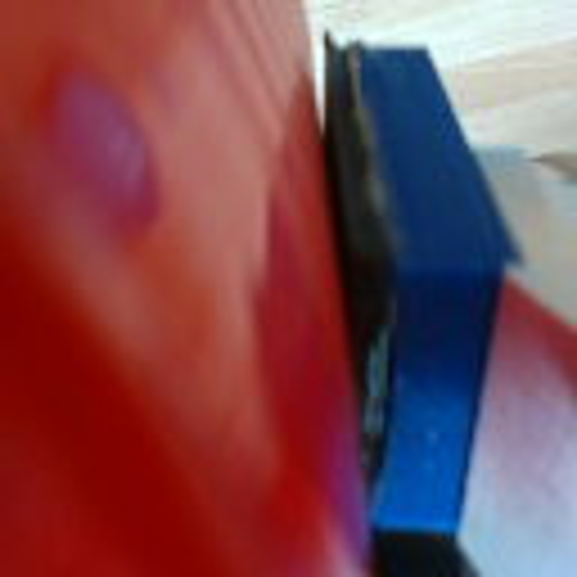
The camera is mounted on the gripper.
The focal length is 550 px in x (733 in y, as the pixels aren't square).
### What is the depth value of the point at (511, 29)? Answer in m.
0.441

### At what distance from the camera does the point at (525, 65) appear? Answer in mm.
455

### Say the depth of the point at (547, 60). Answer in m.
0.452

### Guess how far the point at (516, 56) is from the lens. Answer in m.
0.452

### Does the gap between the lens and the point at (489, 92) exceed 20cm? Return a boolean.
true

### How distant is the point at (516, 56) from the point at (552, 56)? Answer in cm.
2.8

